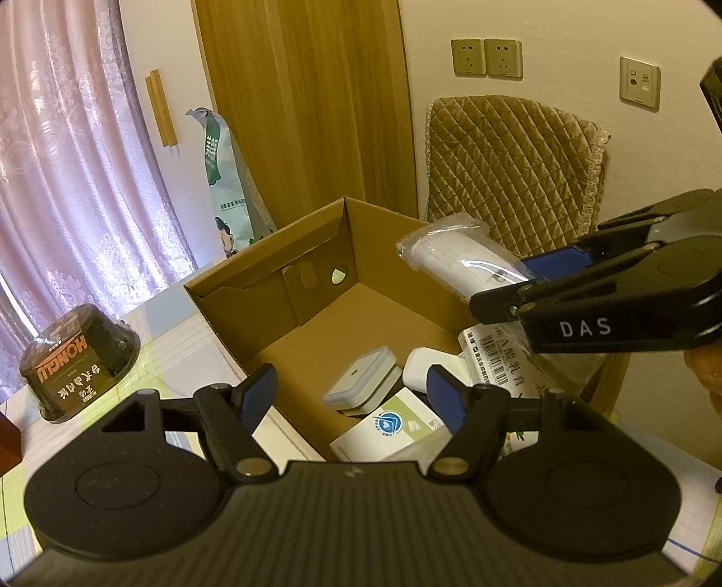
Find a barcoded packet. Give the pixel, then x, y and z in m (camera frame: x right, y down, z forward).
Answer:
(501, 357), at (0.106, 0.050, 0.221)

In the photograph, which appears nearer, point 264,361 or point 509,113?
point 264,361

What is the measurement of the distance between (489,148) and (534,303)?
62.7 cm

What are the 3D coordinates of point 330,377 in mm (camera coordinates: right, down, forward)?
(-24, 95, 350)

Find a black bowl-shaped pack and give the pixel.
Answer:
(77,361)

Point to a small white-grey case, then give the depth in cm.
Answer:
[361, 382], 27.1 cm

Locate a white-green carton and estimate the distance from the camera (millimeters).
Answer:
(391, 429), 212 millimeters

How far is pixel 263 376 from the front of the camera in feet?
0.410

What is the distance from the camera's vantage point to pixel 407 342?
372 millimetres

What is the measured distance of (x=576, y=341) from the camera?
0.324ft

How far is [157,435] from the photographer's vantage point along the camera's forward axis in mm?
66

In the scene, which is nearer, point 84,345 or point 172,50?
point 84,345

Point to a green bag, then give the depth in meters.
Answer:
(226, 190), 0.392 meters

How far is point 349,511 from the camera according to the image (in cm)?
4.8

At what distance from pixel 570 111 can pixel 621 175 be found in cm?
16.0

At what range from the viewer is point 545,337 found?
0.368 ft

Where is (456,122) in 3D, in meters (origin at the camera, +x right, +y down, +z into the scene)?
(0.225, -0.363, 0.650)

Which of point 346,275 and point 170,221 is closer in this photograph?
point 346,275

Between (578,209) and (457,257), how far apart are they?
19.38 inches

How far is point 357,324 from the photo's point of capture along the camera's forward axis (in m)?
0.405

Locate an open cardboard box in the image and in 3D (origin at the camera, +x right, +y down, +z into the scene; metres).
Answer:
(253, 312), at (-0.110, 0.026, 0.358)

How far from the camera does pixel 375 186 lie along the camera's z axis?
0.806m

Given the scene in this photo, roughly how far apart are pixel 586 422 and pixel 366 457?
162 mm
